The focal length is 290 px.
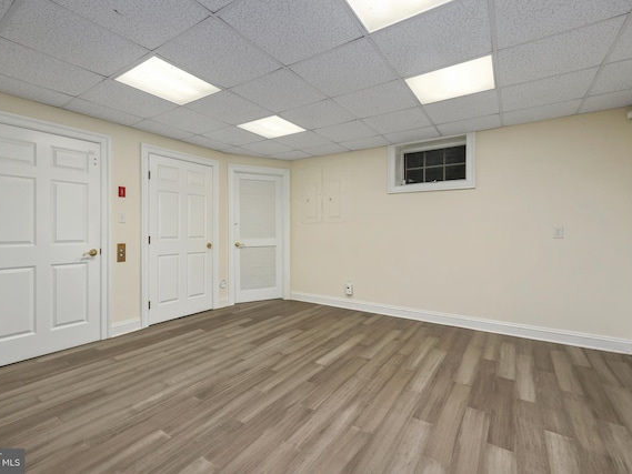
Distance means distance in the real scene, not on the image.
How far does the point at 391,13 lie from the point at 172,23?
1.33 meters

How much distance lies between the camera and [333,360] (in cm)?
280

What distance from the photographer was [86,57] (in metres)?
2.05

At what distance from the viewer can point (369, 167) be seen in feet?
14.9

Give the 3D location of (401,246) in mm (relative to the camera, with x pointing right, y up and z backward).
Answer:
(1222, -145, -4291)

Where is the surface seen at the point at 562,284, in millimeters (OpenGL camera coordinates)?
(2699, -526, -3352)

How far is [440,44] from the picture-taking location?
205 cm

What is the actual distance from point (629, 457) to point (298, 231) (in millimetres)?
4328

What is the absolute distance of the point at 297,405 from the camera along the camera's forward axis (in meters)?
2.04

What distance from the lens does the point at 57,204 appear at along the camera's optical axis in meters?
2.87

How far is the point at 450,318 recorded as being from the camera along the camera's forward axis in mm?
3918

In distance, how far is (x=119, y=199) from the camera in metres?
3.39

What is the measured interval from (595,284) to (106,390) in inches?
185

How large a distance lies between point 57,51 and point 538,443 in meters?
3.96

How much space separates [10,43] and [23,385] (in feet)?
8.23

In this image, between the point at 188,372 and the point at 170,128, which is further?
the point at 170,128

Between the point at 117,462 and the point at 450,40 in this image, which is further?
the point at 450,40

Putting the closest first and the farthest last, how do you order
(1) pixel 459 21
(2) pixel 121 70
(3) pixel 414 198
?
(1) pixel 459 21, (2) pixel 121 70, (3) pixel 414 198

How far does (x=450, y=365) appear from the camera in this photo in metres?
2.74

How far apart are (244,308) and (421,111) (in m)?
3.63

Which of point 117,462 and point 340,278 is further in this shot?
point 340,278

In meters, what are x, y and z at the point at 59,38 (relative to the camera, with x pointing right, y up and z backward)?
(-1.67, 1.29, -1.83)

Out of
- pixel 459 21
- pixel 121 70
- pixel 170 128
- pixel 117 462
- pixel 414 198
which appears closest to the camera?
pixel 117 462
